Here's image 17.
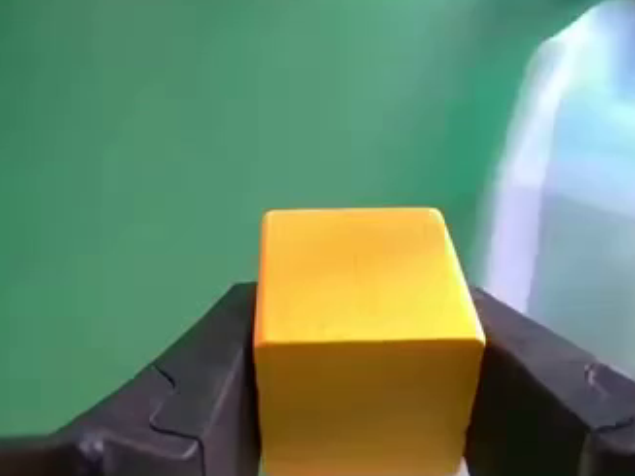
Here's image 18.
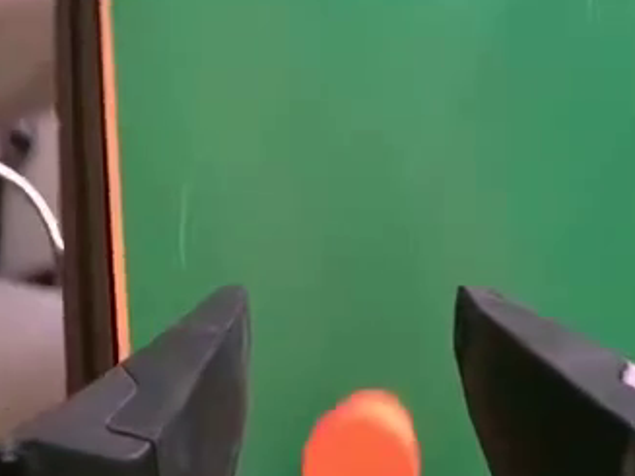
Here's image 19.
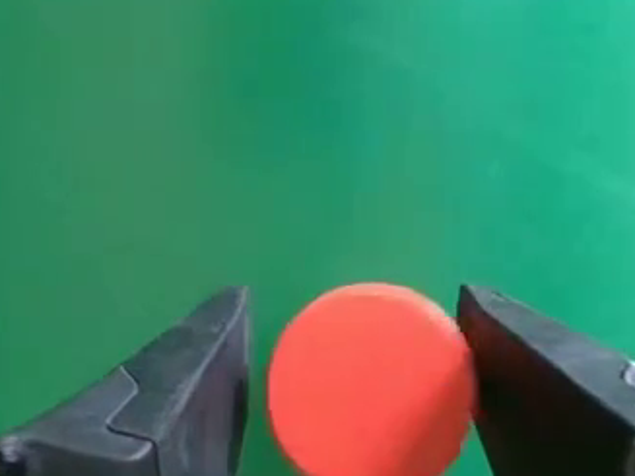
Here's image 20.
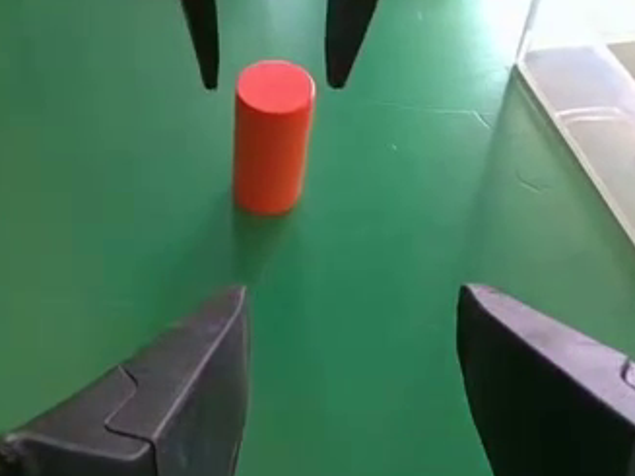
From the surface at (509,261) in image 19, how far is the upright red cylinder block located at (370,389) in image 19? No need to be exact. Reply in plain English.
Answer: I get 8 centimetres.
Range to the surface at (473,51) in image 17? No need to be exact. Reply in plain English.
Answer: Looks like 33 centimetres.
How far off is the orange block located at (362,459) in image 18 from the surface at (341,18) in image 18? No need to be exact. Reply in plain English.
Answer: That's roughly 17 centimetres.
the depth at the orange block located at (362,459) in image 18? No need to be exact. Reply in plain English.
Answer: I'd estimate 16 centimetres.
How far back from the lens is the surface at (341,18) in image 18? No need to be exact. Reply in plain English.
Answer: It's about 25 centimetres away.
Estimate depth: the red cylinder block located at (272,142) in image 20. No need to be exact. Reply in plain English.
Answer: That's 23 centimetres.
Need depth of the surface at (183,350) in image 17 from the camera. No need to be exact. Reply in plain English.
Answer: 8 centimetres from the camera.
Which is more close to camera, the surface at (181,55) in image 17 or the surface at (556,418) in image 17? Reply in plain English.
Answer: The closer one is the surface at (556,418) in image 17.
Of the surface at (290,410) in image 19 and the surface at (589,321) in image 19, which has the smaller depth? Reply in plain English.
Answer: The surface at (290,410) in image 19 is closer to the camera.
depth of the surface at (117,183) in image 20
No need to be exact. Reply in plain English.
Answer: 27 centimetres or so.
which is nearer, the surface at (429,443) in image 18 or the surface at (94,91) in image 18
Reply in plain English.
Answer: That would be the surface at (429,443) in image 18.
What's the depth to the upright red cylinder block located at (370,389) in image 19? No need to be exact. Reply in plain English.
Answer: About 9 centimetres from the camera.
